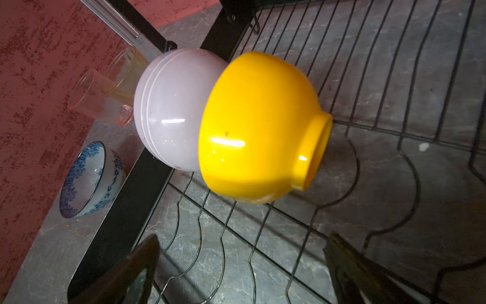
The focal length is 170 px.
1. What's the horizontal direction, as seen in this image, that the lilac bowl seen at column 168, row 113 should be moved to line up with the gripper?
Right.
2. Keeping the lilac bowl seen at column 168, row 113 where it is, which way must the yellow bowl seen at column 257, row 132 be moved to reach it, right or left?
Left.
